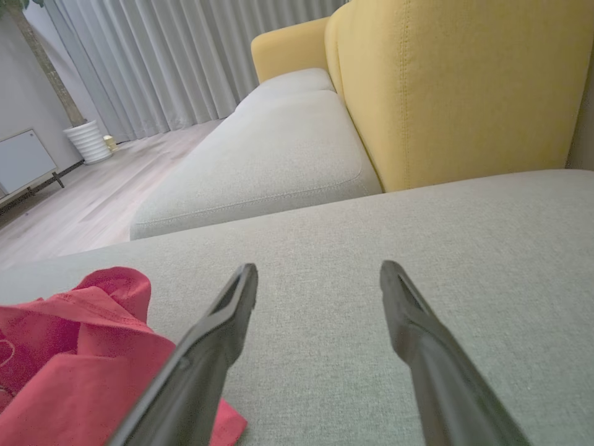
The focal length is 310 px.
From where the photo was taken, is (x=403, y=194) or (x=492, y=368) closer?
(x=492, y=368)

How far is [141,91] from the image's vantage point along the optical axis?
3694 mm

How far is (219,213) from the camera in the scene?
0.632 meters

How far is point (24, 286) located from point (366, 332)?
506 mm

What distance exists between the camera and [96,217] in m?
1.808

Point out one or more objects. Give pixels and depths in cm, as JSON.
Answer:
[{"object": "long sofa", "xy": [265, 154], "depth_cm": 74.3}, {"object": "ribbed white plant pot", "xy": [88, 141], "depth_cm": 317.8}]

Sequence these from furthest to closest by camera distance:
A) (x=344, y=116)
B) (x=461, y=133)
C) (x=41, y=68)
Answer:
(x=41, y=68)
(x=344, y=116)
(x=461, y=133)

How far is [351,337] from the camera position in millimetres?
227

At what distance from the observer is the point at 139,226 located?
67.1cm

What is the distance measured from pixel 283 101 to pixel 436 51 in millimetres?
984

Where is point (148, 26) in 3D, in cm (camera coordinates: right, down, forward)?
(-155.7, -205.8, 337.8)

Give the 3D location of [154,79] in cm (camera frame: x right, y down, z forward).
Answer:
(-160.6, -161.3, 362.7)

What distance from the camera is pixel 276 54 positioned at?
2.641 metres

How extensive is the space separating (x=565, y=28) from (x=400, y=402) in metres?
0.540

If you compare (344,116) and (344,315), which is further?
(344,116)

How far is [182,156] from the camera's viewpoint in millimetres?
2595

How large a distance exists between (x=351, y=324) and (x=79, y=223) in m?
2.006

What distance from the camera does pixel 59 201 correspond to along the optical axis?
2311 millimetres
